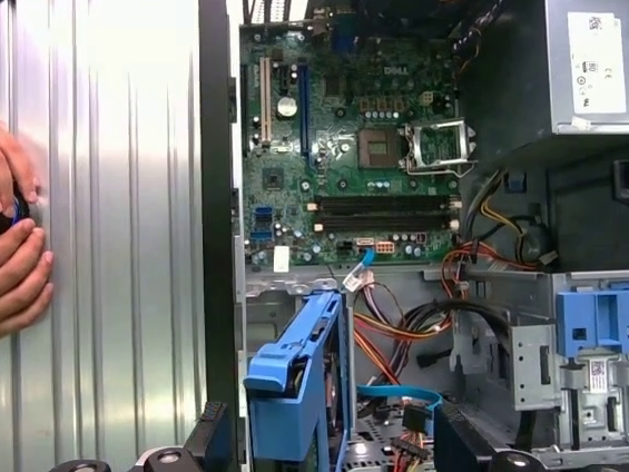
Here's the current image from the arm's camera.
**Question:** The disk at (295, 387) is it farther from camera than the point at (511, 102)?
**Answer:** no

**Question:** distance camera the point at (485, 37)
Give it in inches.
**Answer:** 17.0 in

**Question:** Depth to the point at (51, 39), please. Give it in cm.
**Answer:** 44.7 cm

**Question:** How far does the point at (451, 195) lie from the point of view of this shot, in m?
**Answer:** 0.467 m

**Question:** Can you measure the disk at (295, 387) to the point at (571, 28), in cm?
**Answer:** 34.3 cm

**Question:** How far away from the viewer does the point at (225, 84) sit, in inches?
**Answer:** 11.6 in

